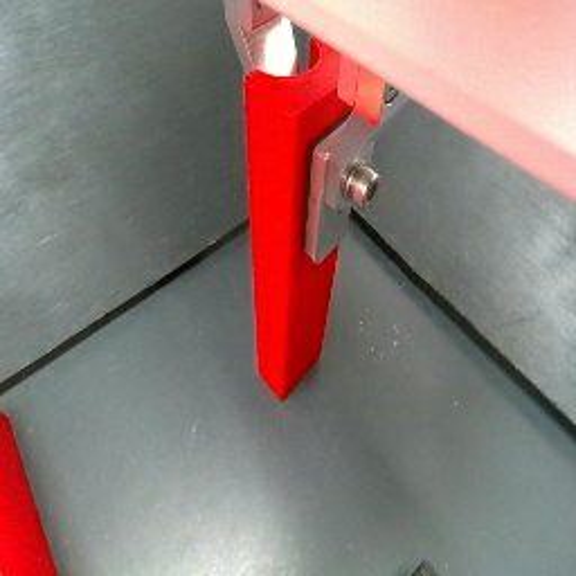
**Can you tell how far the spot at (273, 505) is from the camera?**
~0.192 meters.

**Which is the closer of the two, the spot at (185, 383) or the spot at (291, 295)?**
The spot at (291, 295).

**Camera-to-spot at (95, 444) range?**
~0.209 meters.

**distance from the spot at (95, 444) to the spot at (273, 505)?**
~0.110 meters.

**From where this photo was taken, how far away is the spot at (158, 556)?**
~0.180 meters.

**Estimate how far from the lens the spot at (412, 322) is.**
~0.249 meters.

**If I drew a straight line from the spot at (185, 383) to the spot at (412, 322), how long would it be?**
~0.159 meters.

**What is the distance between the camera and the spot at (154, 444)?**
~0.208 meters.

